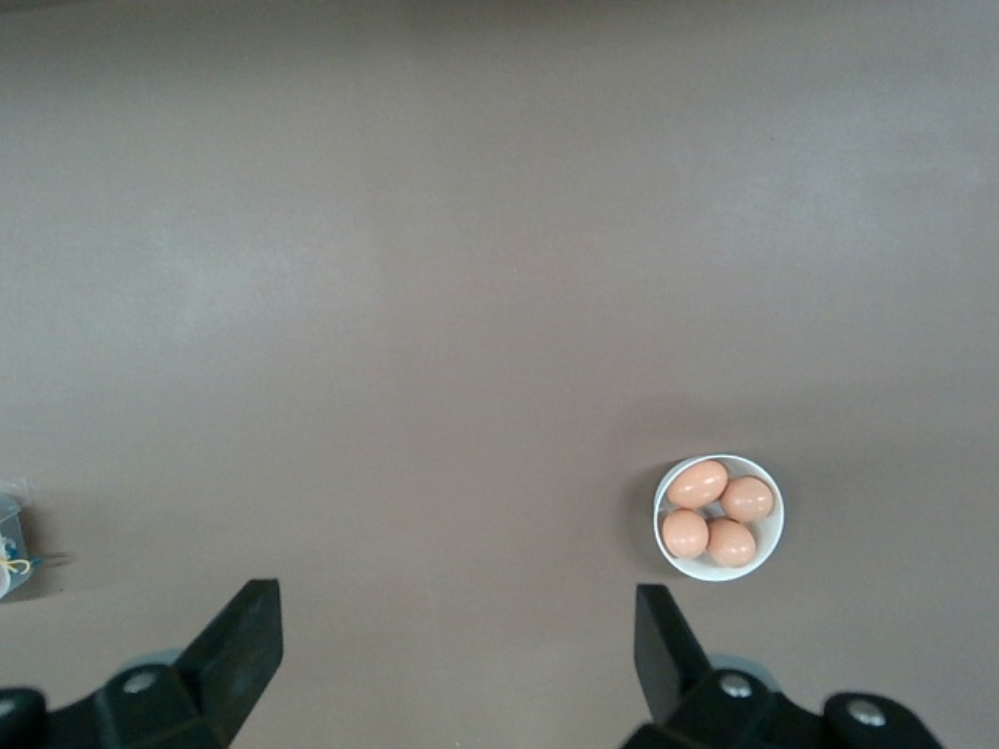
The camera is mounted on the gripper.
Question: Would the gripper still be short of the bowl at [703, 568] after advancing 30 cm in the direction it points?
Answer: yes

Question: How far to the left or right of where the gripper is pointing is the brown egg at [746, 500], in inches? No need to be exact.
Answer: right by 9 in

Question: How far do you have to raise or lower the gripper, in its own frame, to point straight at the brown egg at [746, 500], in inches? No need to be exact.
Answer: down by 4 in

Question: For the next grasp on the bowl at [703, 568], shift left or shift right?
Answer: right

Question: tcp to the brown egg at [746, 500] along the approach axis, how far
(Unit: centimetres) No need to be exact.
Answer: approximately 36 cm

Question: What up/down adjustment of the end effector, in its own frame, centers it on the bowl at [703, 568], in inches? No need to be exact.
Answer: down by 6 in

